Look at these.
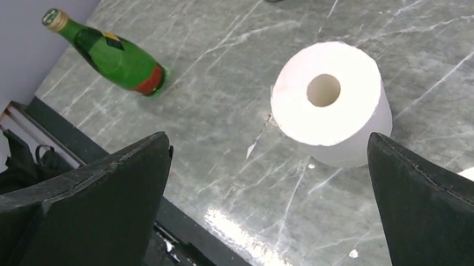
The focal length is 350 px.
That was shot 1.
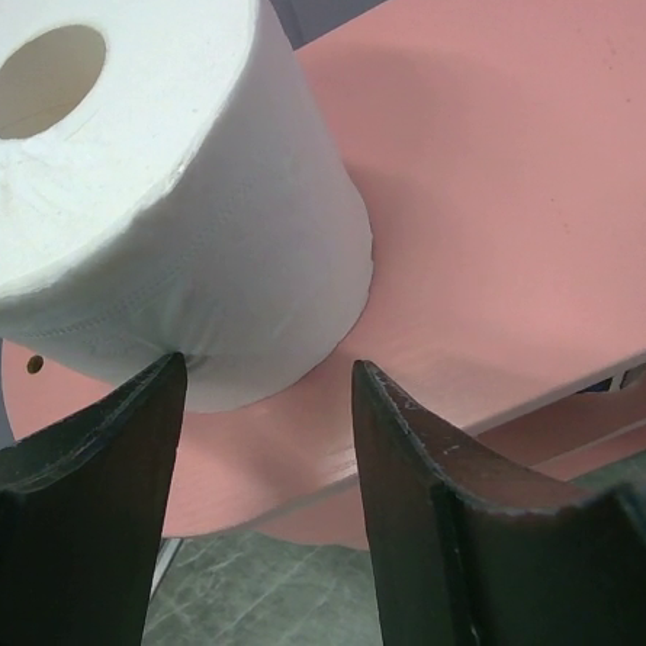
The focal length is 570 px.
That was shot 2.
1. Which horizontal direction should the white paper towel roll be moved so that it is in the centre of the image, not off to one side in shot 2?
right
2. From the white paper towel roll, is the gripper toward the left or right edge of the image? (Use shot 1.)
left
